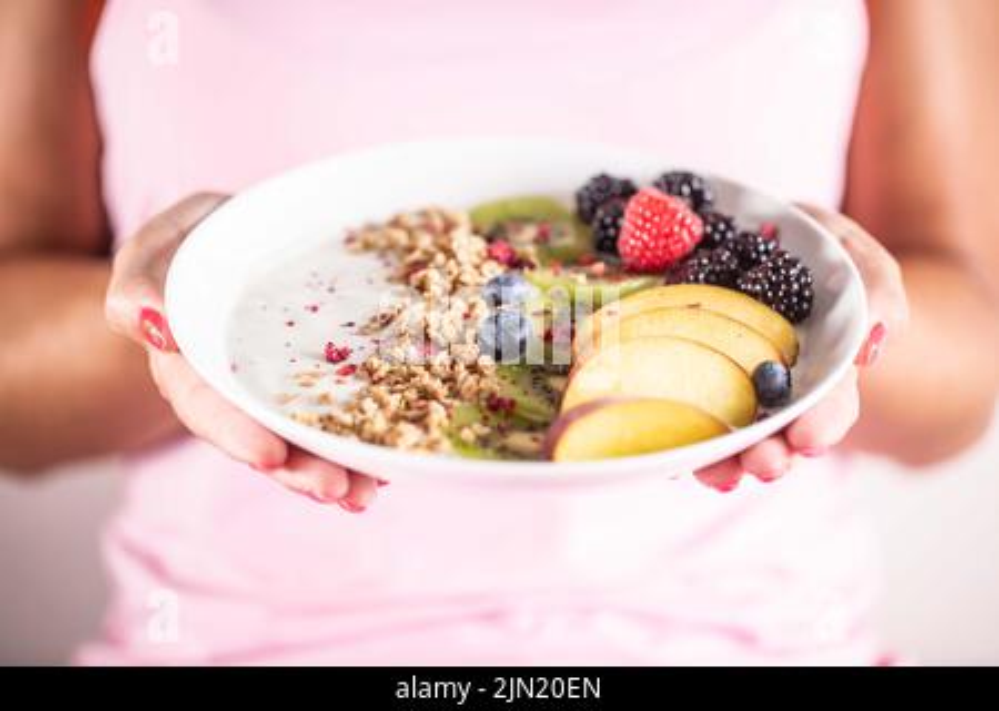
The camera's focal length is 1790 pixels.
Q: how far away is the raspberry located at (658, 232) from the camera in this shot
Answer in a sentence.
A: From where the picture was taken, the raspberry located at (658, 232) is about 536 mm away.
Q: Can you tell how far the kiwi slice located at (589, 285) is from the camera? Answer in a sentence.
A: The picture puts the kiwi slice located at (589, 285) at a depth of 530 mm.
Q: Estimate the real-world distance between the peach slice located at (702, 301) and the white ceramic dish located at (460, 185). Answer in a sentence.
A: Between the peach slice located at (702, 301) and the white ceramic dish located at (460, 185), the distance is 124 mm.
Q: Depth-wise, the white ceramic dish or the blackberry located at (780, 285): which comes first? Answer in a sentence.
A: Between the white ceramic dish and the blackberry located at (780, 285), the lens is nearest to the blackberry.
Q: Looking at this photo, what's the depth of the point at (564, 3)? Answer in a sentence.
A: The depth of the point at (564, 3) is 575 mm.
Q: I want to know how far the peach slice located at (702, 301) is from the camera. Answer in a sentence.
A: Judging by eye, the peach slice located at (702, 301) is 499 mm from the camera.
Q: What's the z-distance of the point at (47, 49) from the camera? Answer in a sentence.
A: The depth at the point at (47, 49) is 574 mm.
Q: What's the camera depth reading for the point at (265, 274)? Answer in a sentence.
A: From the lens, the point at (265, 274) is about 548 mm away.
